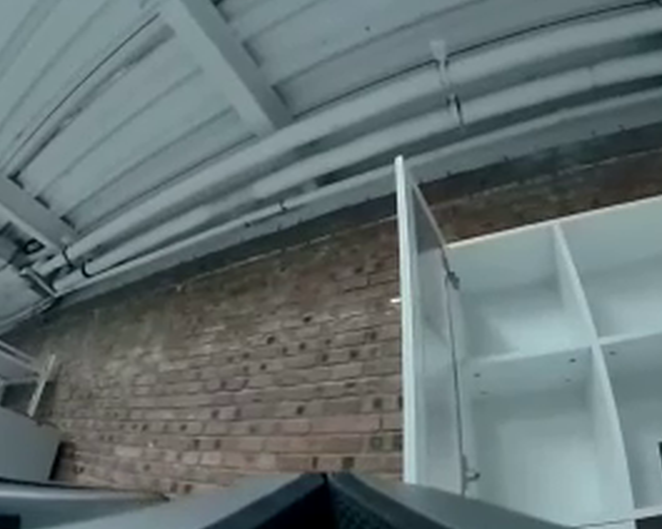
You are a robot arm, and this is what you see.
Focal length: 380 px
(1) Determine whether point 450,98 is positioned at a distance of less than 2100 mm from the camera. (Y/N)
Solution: Y
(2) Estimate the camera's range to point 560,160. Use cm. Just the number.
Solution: 130.0
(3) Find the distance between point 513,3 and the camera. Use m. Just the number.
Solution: 1.265
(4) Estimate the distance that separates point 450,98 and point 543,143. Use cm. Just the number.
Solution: 44.4
